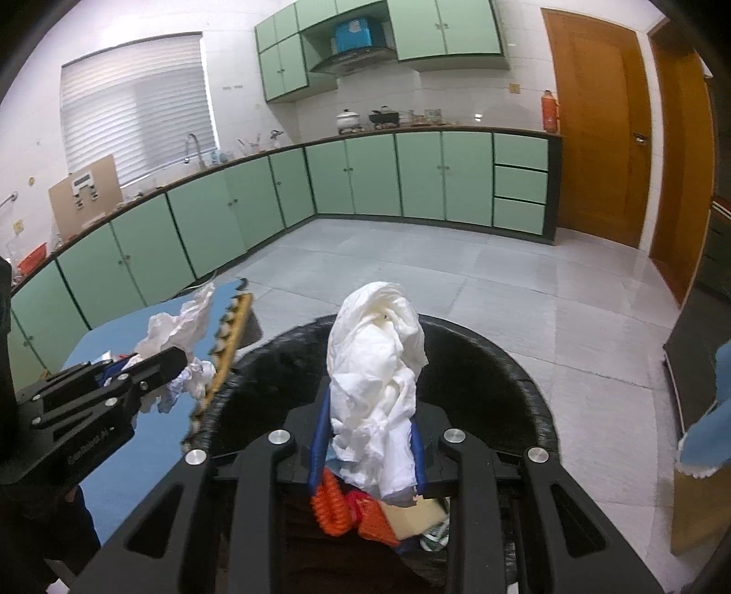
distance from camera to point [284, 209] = 2.29 meters
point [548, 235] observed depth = 1.59 meters
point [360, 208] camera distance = 2.35 meters
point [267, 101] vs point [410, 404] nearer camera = Point [410, 404]
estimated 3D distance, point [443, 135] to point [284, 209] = 1.46 meters
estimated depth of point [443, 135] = 1.61 meters
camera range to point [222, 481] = 0.06 meters
